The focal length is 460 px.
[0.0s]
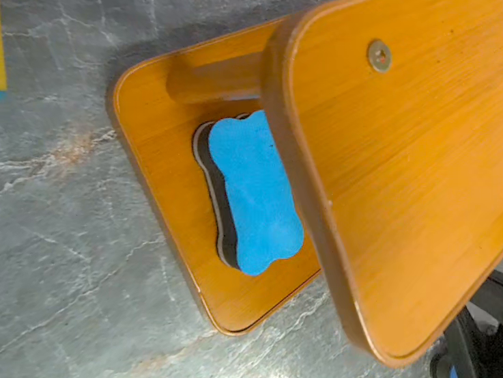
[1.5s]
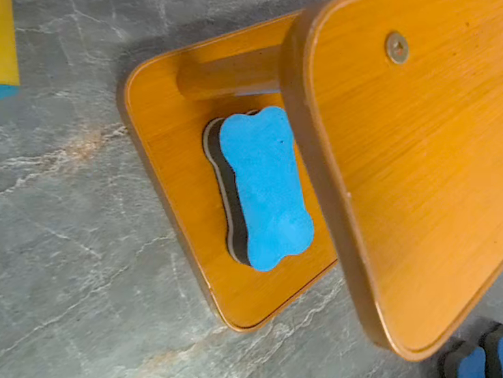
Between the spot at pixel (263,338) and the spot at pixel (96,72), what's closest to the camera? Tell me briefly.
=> The spot at pixel (96,72), I think.
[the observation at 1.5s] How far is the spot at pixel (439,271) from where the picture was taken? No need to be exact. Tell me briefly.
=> Its depth is about 12cm.
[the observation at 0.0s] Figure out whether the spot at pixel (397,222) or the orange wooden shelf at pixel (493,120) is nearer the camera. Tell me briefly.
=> The spot at pixel (397,222) is in front.
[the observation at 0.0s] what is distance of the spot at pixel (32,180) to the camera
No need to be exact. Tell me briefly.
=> About 22cm.
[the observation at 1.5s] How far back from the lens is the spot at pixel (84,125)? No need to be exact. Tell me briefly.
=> The camera is 22cm from the spot at pixel (84,125).
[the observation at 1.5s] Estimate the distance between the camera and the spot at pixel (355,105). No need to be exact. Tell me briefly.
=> Estimated at 11cm.
